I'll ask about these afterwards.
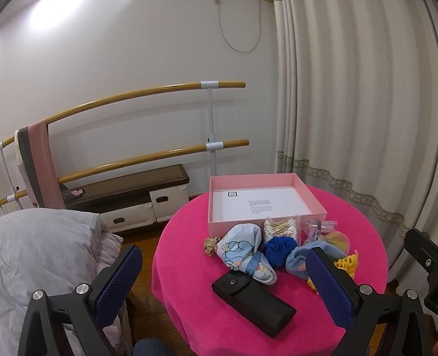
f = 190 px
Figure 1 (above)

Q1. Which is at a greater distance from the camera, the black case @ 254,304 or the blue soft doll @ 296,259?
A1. The blue soft doll.

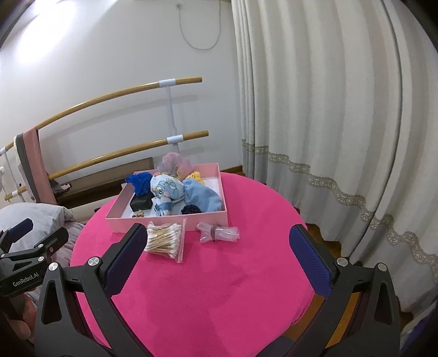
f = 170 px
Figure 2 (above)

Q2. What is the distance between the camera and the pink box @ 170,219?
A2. 13.4 inches.

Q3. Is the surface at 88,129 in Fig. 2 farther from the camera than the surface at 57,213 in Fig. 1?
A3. Yes.

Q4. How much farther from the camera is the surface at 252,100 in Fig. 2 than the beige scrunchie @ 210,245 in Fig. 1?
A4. 39.7 inches.

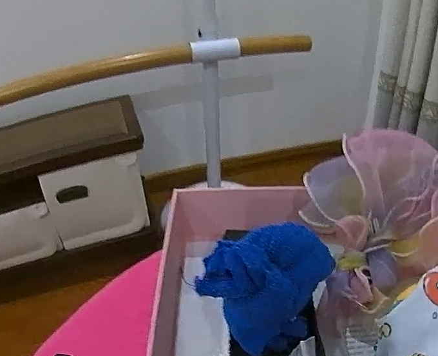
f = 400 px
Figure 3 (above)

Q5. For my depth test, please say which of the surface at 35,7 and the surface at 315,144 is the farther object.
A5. The surface at 315,144.

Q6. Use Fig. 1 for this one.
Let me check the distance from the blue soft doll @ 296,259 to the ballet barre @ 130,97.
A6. 59.5 inches.

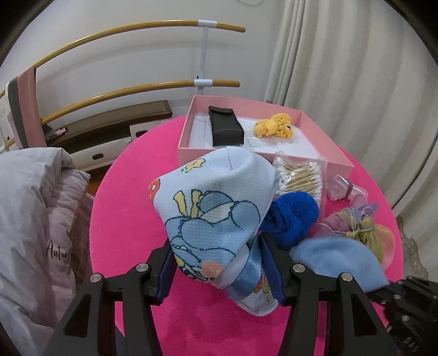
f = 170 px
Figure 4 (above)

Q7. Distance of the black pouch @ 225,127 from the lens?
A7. 11.6 inches.

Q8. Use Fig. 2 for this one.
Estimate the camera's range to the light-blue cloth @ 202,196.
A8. 16.1 inches.

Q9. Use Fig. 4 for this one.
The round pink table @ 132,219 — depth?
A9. 7.5 inches.

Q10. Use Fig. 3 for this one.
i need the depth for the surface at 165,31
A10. 52.4 inches.

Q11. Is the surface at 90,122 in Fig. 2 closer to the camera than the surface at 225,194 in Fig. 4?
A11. No.

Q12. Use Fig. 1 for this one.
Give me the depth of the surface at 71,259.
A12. 17.7 inches.

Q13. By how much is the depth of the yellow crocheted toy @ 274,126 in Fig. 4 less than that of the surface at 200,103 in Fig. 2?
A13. 52.9 inches.

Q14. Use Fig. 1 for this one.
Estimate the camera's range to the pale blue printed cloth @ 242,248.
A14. 15.6 inches.

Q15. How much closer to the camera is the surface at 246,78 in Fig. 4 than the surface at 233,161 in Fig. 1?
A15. 28.5 inches.

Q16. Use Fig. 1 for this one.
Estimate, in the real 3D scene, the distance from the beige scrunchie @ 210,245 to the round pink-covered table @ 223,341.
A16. 9.5 inches.

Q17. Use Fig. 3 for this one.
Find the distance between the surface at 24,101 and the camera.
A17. 50.6 inches.

